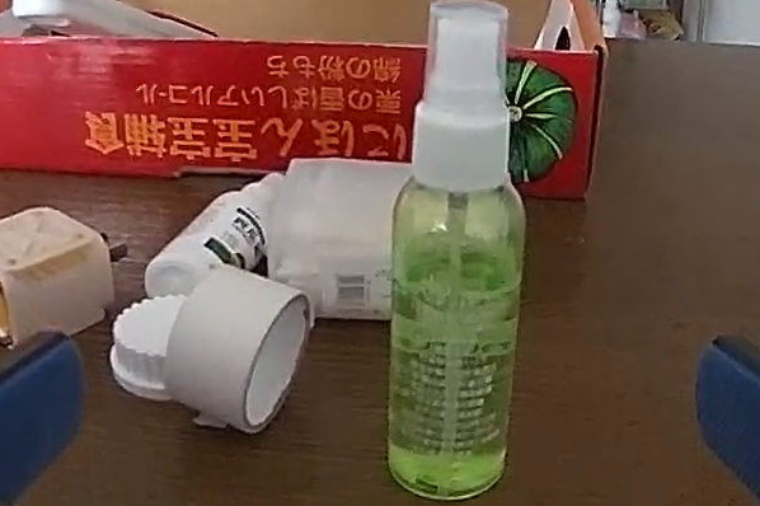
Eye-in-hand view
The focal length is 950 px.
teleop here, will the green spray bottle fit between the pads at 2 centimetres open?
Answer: no
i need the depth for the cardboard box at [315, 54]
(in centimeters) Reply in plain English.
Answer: It's 40.6 centimetres away.
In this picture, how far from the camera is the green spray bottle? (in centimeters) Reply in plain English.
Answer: The camera is 21.3 centimetres from the green spray bottle.
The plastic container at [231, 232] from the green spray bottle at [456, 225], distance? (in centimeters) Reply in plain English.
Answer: My estimate is 13.9 centimetres.
